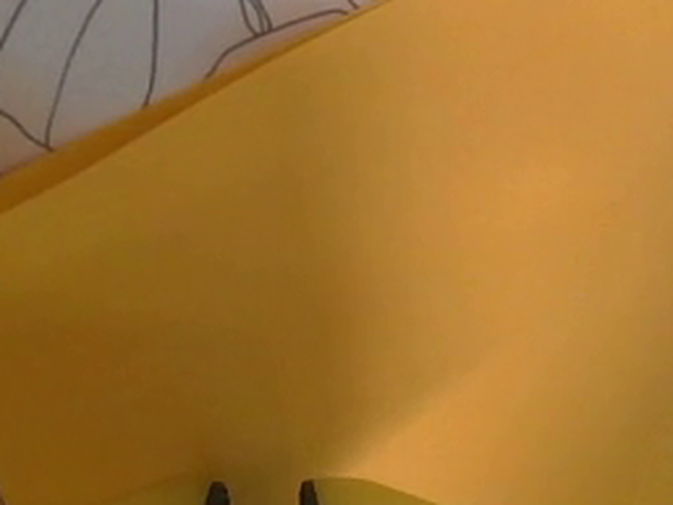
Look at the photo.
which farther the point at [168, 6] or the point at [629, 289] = the point at [629, 289]
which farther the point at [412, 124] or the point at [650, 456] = the point at [650, 456]
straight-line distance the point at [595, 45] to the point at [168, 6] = 1.9 in
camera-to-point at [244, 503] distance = 3.8 in
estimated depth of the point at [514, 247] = 4.2 in
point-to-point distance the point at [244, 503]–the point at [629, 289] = 2.1 in
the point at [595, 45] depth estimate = 4.1 in
